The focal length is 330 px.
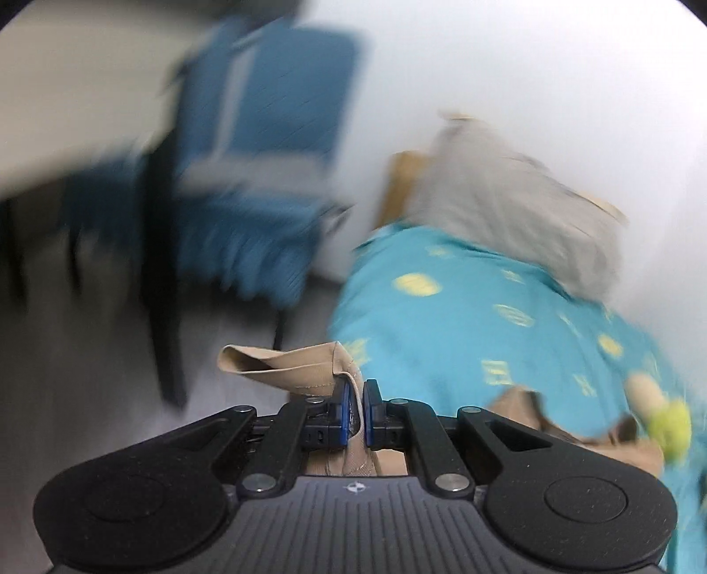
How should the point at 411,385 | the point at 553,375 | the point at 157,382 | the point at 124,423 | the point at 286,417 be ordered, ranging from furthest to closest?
the point at 157,382
the point at 124,423
the point at 553,375
the point at 411,385
the point at 286,417

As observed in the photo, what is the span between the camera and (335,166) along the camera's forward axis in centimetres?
107.9

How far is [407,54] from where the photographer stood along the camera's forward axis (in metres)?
0.859

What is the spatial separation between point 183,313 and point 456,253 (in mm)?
812

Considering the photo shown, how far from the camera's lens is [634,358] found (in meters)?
0.563

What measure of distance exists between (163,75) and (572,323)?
2.750 ft

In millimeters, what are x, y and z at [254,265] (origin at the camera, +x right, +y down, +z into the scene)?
(-250, -98, 770)

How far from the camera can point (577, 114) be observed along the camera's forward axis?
79.3 centimetres

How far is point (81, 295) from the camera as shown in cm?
83.9

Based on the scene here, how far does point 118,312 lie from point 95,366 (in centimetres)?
23.9

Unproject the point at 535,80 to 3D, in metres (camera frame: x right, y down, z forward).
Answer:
(0.599, -0.759, 0.786)

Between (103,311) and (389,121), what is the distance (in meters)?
1.136

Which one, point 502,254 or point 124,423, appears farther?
point 502,254

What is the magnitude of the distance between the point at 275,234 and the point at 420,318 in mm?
425

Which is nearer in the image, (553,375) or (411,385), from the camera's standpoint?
(411,385)

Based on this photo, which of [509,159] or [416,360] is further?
[509,159]

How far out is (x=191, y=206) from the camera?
0.667 meters

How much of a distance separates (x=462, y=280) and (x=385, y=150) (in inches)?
25.76

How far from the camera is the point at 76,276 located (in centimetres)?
84.2

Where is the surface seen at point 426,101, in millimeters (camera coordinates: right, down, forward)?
(229, -678, 923)

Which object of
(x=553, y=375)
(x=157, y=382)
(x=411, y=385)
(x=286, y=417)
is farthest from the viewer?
(x=157, y=382)

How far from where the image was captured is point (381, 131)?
100.3 centimetres

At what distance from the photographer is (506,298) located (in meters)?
0.586
